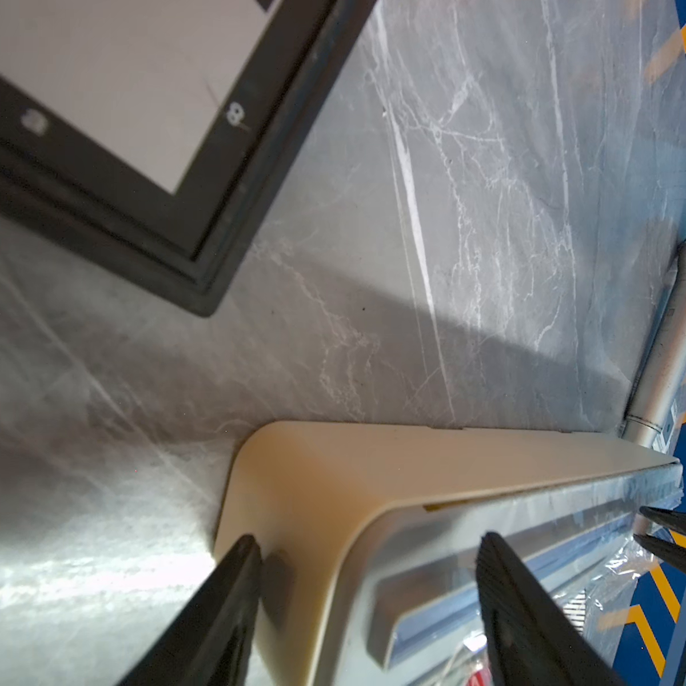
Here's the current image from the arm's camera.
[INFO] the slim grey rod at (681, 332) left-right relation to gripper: right
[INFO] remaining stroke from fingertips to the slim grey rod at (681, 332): 11.0 inches
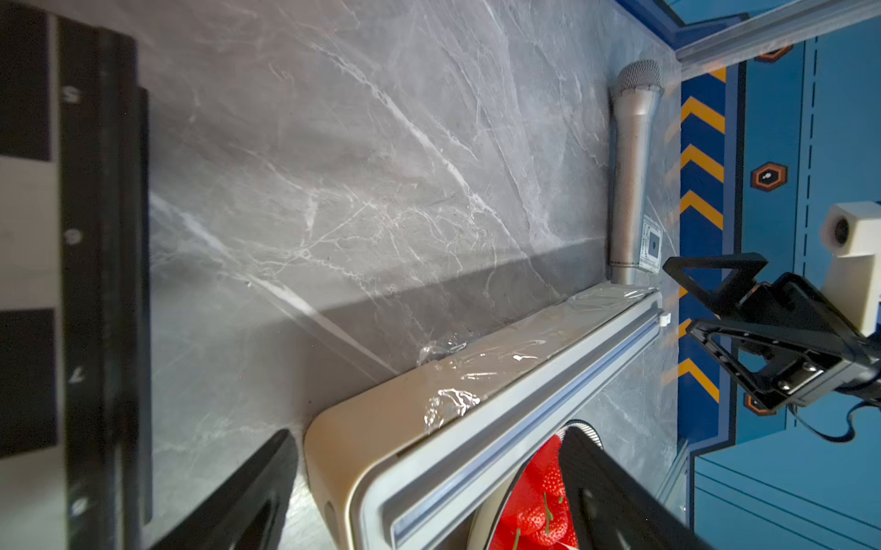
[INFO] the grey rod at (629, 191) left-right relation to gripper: right
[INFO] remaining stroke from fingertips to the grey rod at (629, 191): 11.6 inches
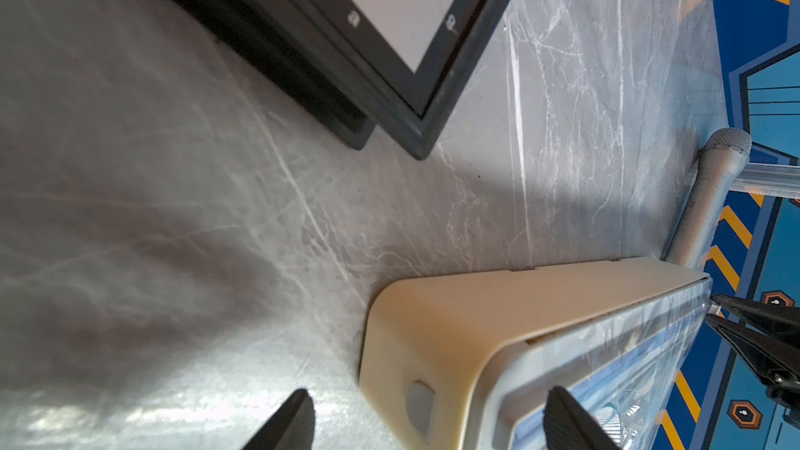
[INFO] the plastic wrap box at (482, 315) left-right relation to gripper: right
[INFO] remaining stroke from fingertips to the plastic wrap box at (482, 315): 1.0 inches
